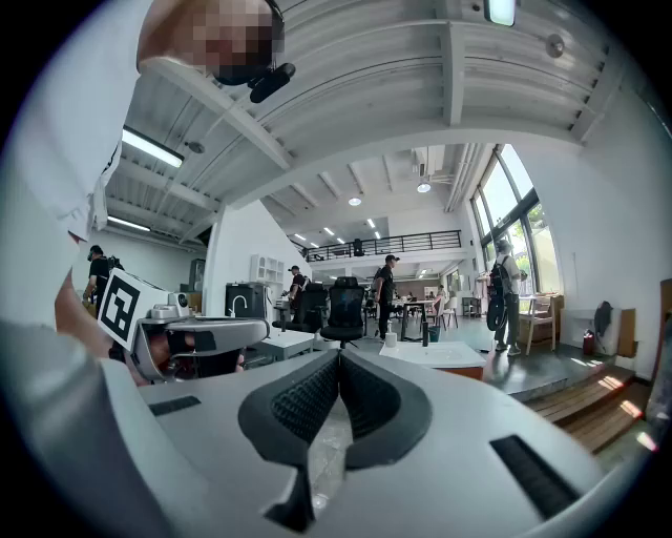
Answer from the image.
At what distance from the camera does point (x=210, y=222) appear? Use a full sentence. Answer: The depth of point (x=210, y=222) is 289.8 cm.
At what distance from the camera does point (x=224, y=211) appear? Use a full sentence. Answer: The depth of point (x=224, y=211) is 239.5 cm.
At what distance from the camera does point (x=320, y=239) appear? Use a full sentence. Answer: The depth of point (x=320, y=239) is 940.1 cm.
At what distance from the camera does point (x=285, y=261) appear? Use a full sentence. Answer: The depth of point (x=285, y=261) is 506.1 cm.
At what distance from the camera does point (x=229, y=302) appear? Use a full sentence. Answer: The depth of point (x=229, y=302) is 234.0 cm.
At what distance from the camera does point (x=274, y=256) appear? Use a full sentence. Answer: The depth of point (x=274, y=256) is 466.0 cm.
